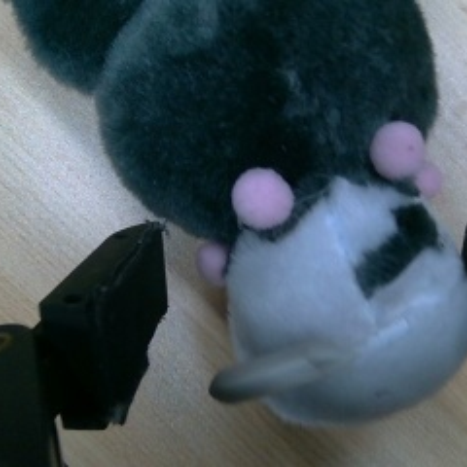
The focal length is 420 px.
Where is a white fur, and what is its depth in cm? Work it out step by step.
Pixel: (300, 306)
Opposite edges: (261, 357), (452, 247)
Size in the image = √((452 − 261)² + (357 − 247)²) = 220 px
Real size ≈ 3.9 cm
Distance from the camera = focal length × real size / size in the image = 420 × 3.9 / 220 = 7.4 cm
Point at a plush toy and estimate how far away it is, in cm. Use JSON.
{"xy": [265, 98], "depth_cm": 7.2}
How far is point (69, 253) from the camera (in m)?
0.124
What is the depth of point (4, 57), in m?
0.121
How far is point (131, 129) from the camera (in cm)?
7.8
